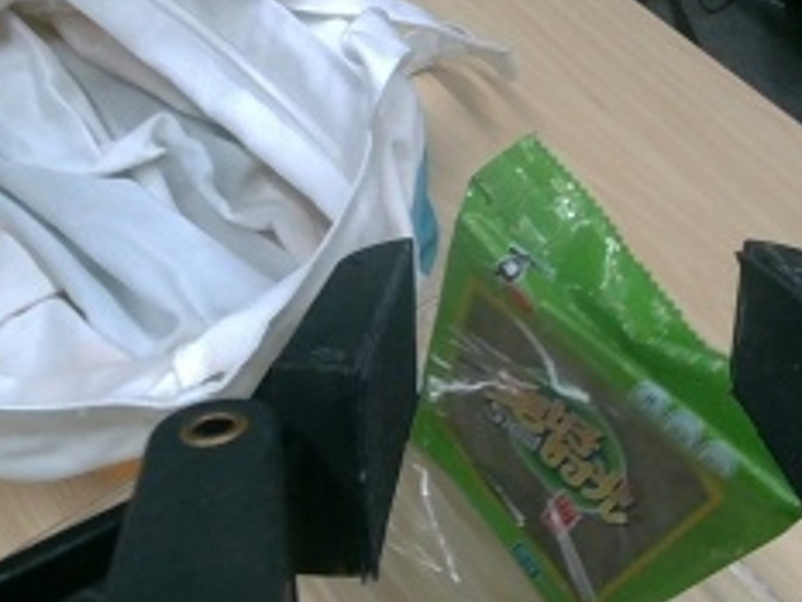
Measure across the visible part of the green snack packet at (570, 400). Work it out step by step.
True span ≈ 10.6 cm
Edge pixels: (451, 246), (704, 572)
Span in pixels = sqrt((704 - 451)^2 + (572 - 246)^2) = 413 px
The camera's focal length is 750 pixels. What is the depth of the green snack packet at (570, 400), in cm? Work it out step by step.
Distance from the camera = focal length * true span / span in pixels = 750 * 10.6 / 413 = 19.2 cm
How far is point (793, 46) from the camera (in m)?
1.721
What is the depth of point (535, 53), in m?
0.472
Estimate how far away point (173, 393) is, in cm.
21.4
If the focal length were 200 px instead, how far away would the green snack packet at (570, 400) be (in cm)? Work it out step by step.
Distance from the camera = focal length * true span / span in pixels = 200 * 10.6 / 413 = 5.1 cm
